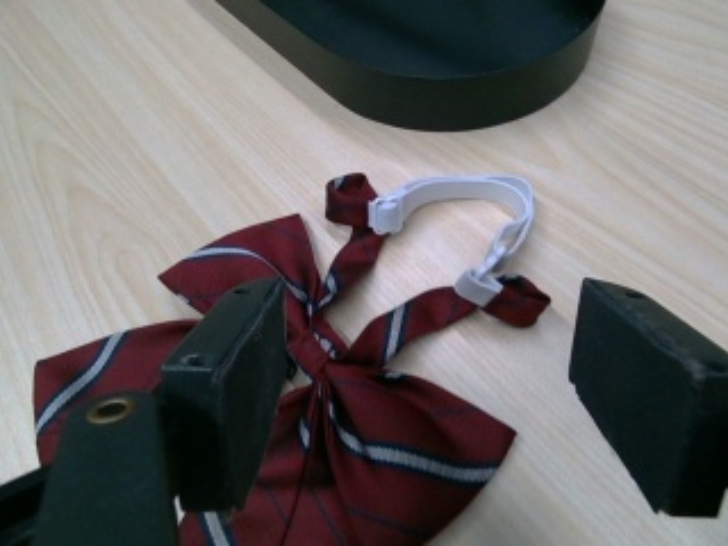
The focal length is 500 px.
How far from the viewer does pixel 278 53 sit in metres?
0.273

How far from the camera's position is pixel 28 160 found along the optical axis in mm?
248

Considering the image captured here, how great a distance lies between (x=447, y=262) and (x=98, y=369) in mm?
131

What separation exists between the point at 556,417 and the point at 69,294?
0.623 ft

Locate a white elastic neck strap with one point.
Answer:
(467, 189)

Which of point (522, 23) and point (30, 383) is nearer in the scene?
point (30, 383)

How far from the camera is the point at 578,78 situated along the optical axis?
23.9 centimetres

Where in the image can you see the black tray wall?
(435, 103)

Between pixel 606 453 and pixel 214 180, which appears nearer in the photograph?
pixel 606 453

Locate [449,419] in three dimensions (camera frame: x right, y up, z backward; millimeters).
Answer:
(27, -46, -153)

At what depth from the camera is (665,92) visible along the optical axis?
0.228 m

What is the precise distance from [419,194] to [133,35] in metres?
0.220

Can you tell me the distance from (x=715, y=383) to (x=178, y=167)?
22.7 cm

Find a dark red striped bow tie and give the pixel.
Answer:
[356,433]

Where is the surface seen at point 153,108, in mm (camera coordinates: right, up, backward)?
(-109, 86, -260)

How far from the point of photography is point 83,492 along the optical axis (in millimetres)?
52

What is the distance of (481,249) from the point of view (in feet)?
0.633

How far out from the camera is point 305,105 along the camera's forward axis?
0.248 meters

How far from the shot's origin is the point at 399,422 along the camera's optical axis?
0.148 metres

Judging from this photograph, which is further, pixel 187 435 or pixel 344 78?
pixel 344 78
